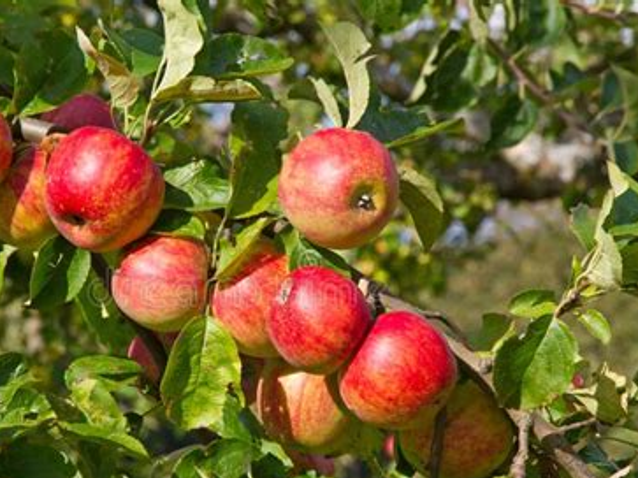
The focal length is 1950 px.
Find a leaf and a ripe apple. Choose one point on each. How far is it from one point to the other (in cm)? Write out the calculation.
Leaf: at (199, 373), depth ≈ 117.5 cm
Ripe apple: at (102, 188), depth ≈ 116.1 cm
Difference across the image ≈ 12.4 cm
Depth difference = 117.5 - 116.1 = 1.4 cm
Distance = √(difference across the image² + depth difference²) = √(12.4² + 1.4²) = 12.5 cm
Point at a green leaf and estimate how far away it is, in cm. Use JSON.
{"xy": [255, 157], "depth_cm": 122.0}
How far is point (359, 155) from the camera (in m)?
1.168
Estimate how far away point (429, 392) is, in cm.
116.5
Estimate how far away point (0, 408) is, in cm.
110.6
